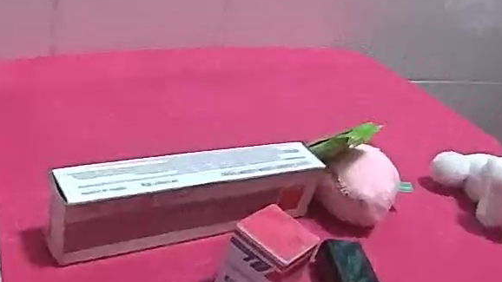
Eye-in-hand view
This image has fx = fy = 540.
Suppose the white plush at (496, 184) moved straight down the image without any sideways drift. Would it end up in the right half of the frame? yes
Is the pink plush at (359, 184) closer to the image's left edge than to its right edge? no
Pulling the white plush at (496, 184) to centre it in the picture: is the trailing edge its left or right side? right
